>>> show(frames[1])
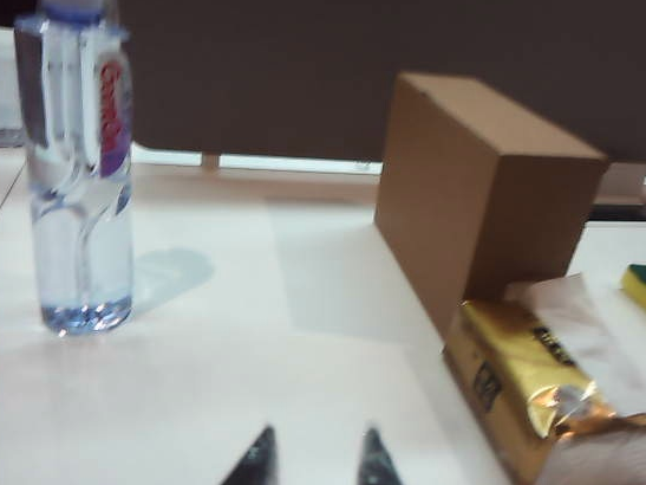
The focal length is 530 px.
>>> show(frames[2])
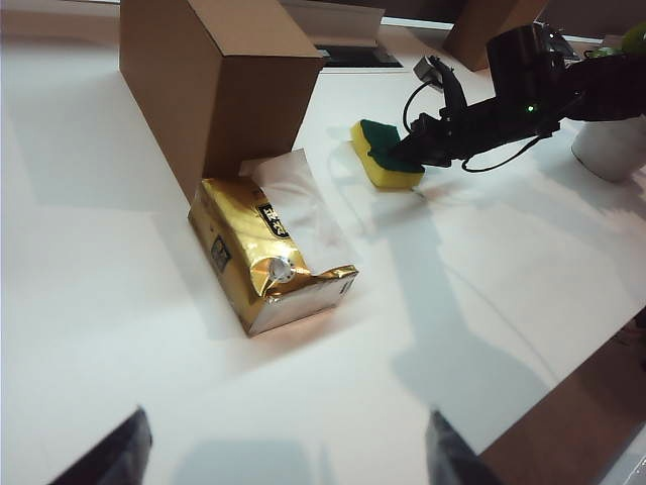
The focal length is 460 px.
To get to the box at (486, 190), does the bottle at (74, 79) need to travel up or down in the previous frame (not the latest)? down
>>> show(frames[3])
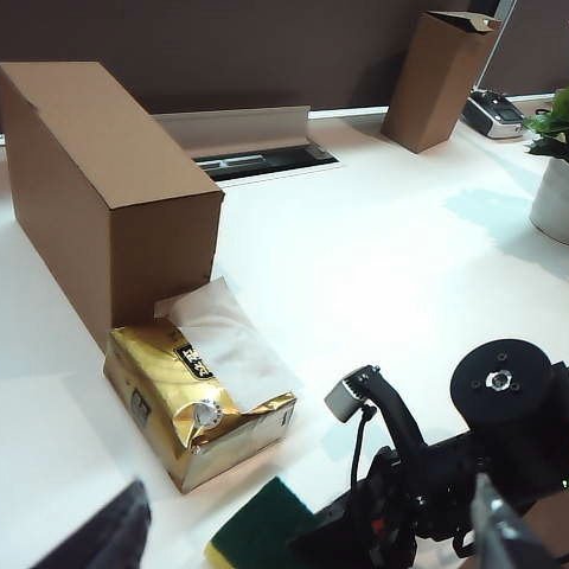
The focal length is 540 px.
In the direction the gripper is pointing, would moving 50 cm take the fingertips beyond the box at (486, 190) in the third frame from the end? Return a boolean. true
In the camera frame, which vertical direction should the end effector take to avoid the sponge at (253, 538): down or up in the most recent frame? up
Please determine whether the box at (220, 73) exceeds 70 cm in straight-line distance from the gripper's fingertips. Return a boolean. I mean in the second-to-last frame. false
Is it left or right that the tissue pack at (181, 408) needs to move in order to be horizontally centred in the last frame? right
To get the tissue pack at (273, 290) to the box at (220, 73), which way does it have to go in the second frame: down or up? up
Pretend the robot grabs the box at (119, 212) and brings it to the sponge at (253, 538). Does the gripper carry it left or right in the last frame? right
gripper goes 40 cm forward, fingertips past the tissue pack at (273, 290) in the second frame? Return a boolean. true
